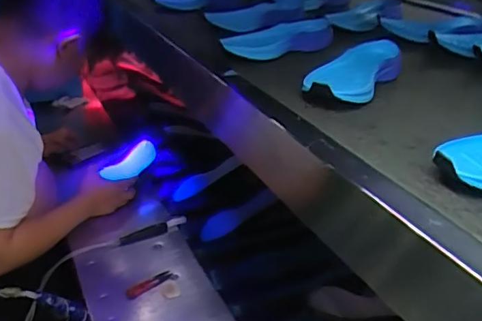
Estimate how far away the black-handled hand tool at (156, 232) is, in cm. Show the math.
Edges: (118, 242), (186, 219)
Real span across the view ≈ 16.2 cm
Span in the image = √((186 - 118)² + (242 - 219)²) = 72 px
Focal length ≈ 500 px
Distance = focal length × real span / span in the image = 500 × 16.2 / 72 = 112.5 cm
